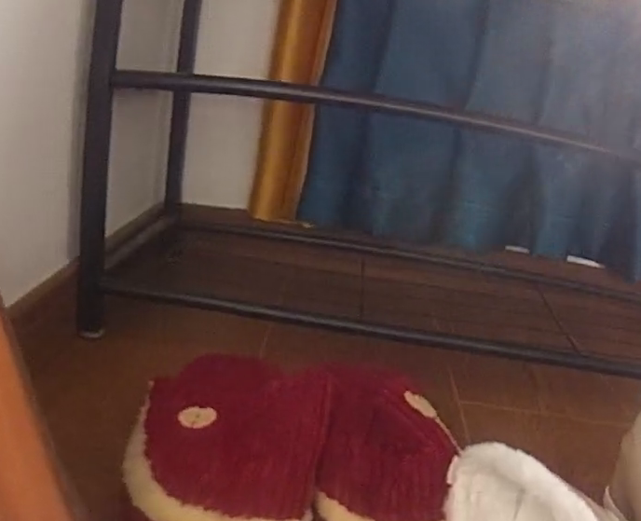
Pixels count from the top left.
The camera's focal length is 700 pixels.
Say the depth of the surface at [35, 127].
Depth: 0.541 meters.
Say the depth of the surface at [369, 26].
Depth: 0.894 meters.
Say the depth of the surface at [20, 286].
Depth: 0.553 meters.
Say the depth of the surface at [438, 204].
Depth: 0.933 meters.
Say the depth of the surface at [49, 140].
Depth: 0.574 meters.
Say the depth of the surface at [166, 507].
Depth: 0.371 meters.
